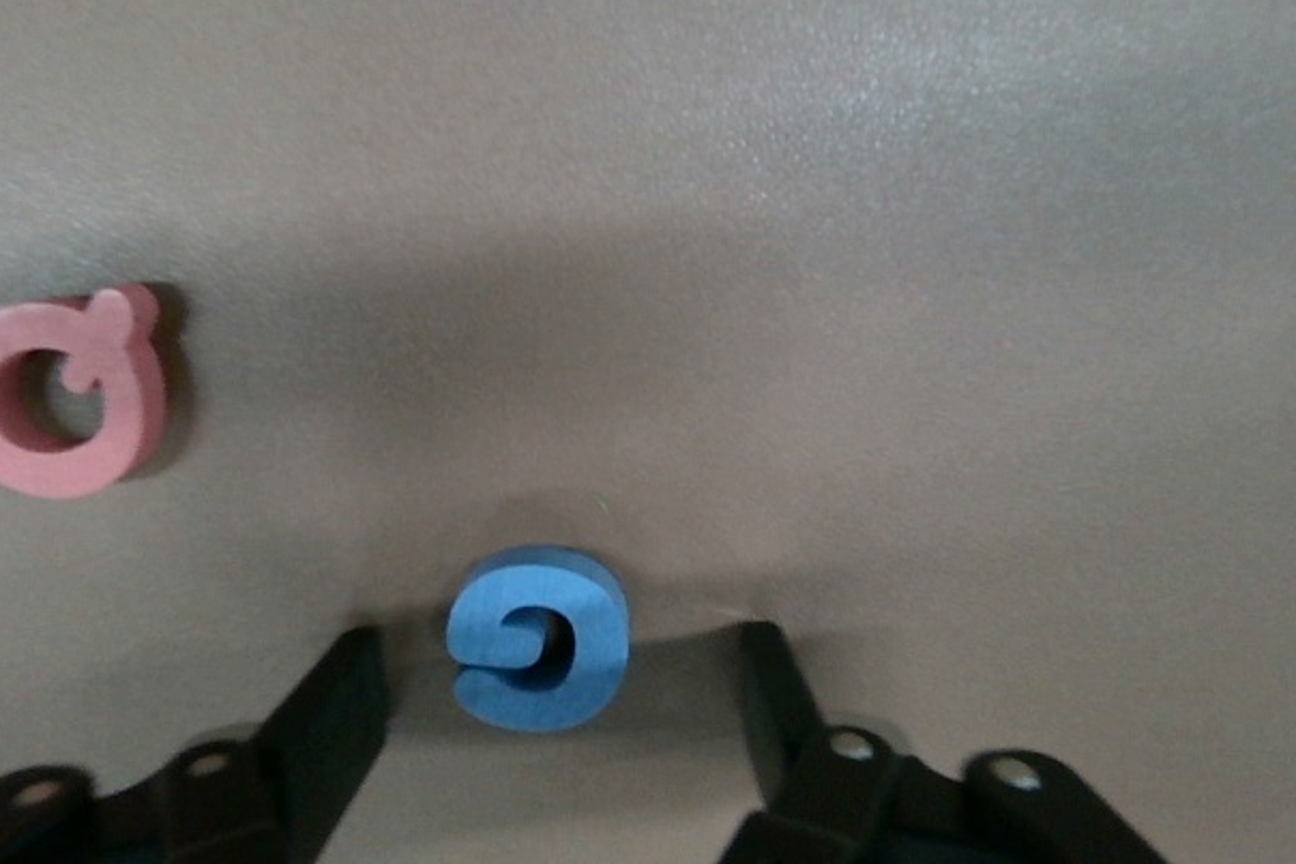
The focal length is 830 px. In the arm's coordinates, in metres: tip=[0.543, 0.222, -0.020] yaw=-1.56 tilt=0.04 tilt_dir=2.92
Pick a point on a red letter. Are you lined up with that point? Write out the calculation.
Red letter: at (56, 395)
Going straight down, the gripper lands at: (559, 654)
Error right in the image ≈ -0.082 m
Error up in the image ≈ 0.057 m
Image right, in the arm's axes = (cos(yaw), sin(yaw)) = (cos(-1.56), sin(-1.56)) = (0.011, -1.000)
Image up, in the arm's axes = (-sin(yaw), cos(yaw)) = (1.000, 0.011)
Move = error right · image right + error up · image up = -0.082 · (0.011, -1.000) + 0.057 · (1.000, 0.011) = (0.056, 0.083) m
Target = tip + move = (0.543, 0.222) + (0.056, 0.083) = (0.599, 0.305) m
Distance to move = √(0.056² + 0.083²) = 0.100 m
Lined up (within 0.02 m)? 0.100 ≥ 0.02, so no
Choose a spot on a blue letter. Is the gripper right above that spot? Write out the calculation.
Blue letter: at (541, 637)
Going straight down, the gripper lands at: (559, 654)
Error right in the image ≈ -0.001 m
Error up in the image ≈ 0.015 m
Image right, in the arm's axes = (cos(yaw), sin(yaw)) = (cos(-1.56), sin(-1.56)) = (0.011, -1.000)
Image up, in the arm's axes = (-sin(yaw), cos(yaw)) = (1.000, 0.011)
Move = error right · image right + error up · image up = -0.001 · (0.011, -1.000) + 0.015 · (1.000, 0.011) = (0.015, 0.001) m
Target = tip + move = (0.543, 0.222) + (0.015, 0.001) = (0.558, 0.223) m
Distance to move = √(0.015² + 0.001²) = 0.015 m
Lined up (within 0.02 m)? 0.015 < 0.02, so yes
